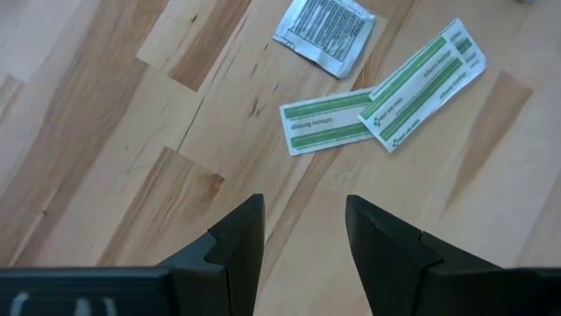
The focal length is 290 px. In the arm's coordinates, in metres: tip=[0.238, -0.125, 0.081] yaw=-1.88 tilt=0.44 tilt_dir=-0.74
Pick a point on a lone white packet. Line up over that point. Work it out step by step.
Lone white packet: pixel (326, 30)
Spot straight below the gripper: (274, 194)
Error right in the image ~ 0.034 m
Error up in the image ~ 0.111 m
Image right, in the arm's axes = (cos(yaw), sin(yaw)) = (cos(-1.88), sin(-1.88)) = (-0.304, -0.953)
Image up, in the arm's axes = (-sin(yaw), cos(yaw)) = (0.953, -0.304)
Move = error right * image right + error up * image up = 0.034 * (-0.304, -0.953) + 0.111 * (0.953, -0.304) = (0.095, -0.066) m
Goal = tip + move = (0.238, -0.125) + (0.095, -0.066) = (0.333, -0.191) m
Length of the move = sqrt(0.095**2 + (-0.066)**2) = 0.116 m
Lined up already (within 0.02 m)? 0.116 >= 0.02, so no
